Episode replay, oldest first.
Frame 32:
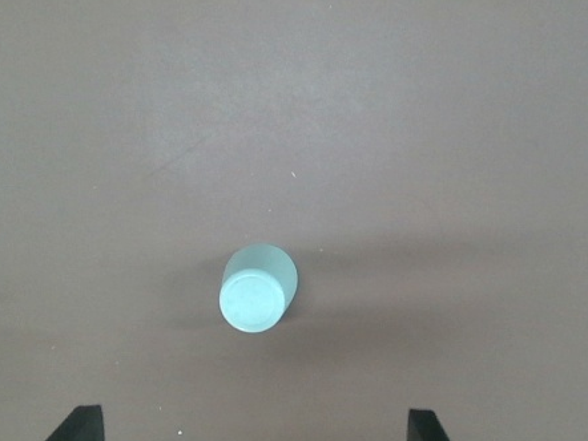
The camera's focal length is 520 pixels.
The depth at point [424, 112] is 49.8 cm.
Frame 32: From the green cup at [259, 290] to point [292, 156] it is 14.5 cm.
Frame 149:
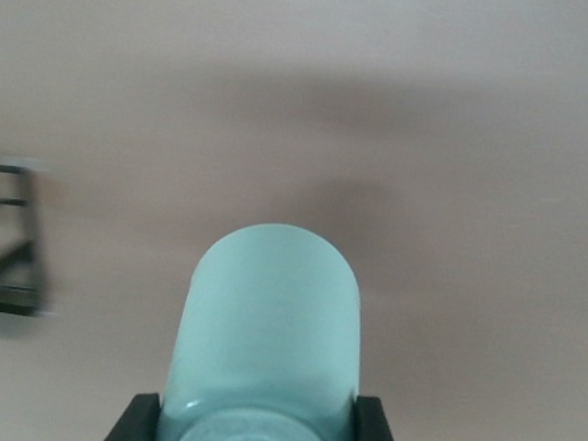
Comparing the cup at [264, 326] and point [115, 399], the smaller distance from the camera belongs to the cup at [264, 326].
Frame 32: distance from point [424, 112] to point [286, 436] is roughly 36.1 cm
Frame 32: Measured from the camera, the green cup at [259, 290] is 43.2 cm away.
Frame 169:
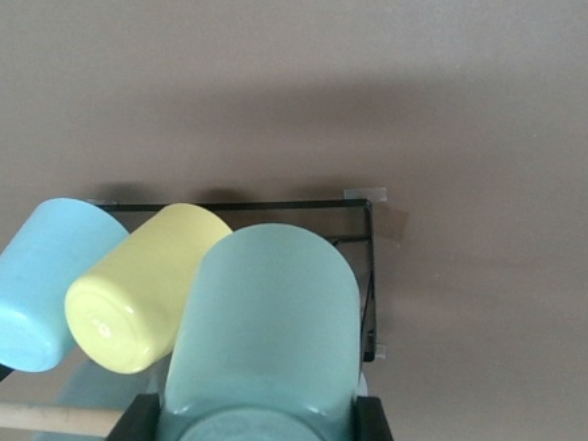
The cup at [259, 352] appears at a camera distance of 13.8 cm.
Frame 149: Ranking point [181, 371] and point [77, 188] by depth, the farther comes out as point [77, 188].
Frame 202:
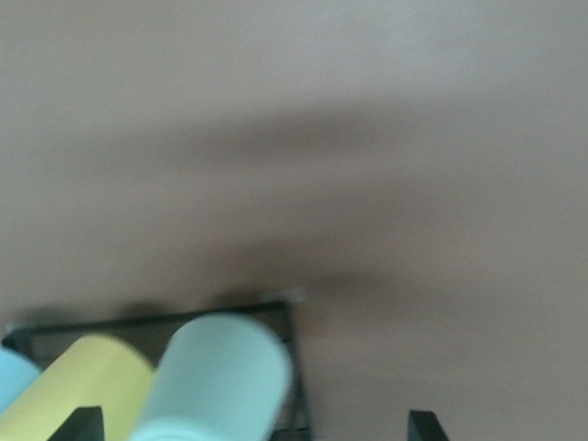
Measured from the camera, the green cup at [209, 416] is 23.0 cm away.
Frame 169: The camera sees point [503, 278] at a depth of 37.0 cm.
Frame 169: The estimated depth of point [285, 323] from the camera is 15.0 cm.
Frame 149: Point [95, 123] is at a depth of 38.8 cm.
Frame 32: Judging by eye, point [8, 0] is 49.6 cm from the camera.
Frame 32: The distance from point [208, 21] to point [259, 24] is 4.9 cm.
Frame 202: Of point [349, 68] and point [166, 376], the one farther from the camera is point [349, 68].
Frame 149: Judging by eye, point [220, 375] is 12.9 cm from the camera.
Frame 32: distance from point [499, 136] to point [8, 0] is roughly 49.0 cm
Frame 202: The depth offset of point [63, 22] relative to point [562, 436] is -5.1 cm.
